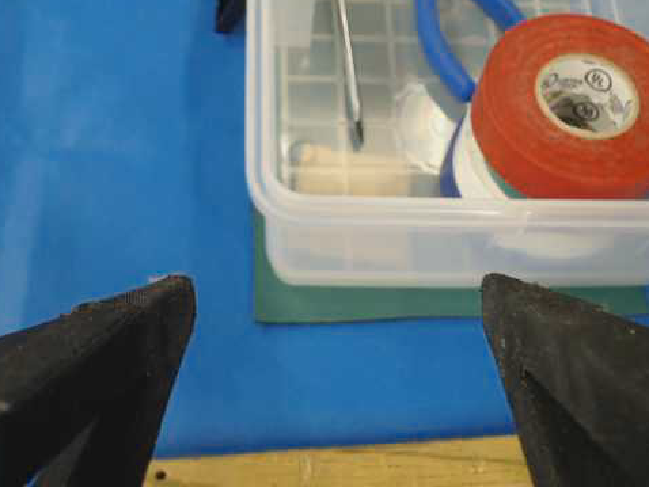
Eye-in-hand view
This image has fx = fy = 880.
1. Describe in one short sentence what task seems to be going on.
The gripper seems to be positioned near a clear plastic container of tools and tape, perhaps to pick something up or move it.
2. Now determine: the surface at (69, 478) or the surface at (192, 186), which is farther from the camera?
the surface at (192, 186)
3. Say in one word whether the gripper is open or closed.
Open
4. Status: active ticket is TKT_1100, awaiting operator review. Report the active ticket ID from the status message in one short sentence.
The active ticket is TKT_1100.
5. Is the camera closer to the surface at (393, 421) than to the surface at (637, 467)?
nope
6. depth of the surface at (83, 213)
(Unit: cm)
36.7 centimetres
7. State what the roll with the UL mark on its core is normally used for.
It is tape, normally used for wrapping and insulating electrical wires.
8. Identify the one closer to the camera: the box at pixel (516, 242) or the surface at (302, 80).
the box at pixel (516, 242)
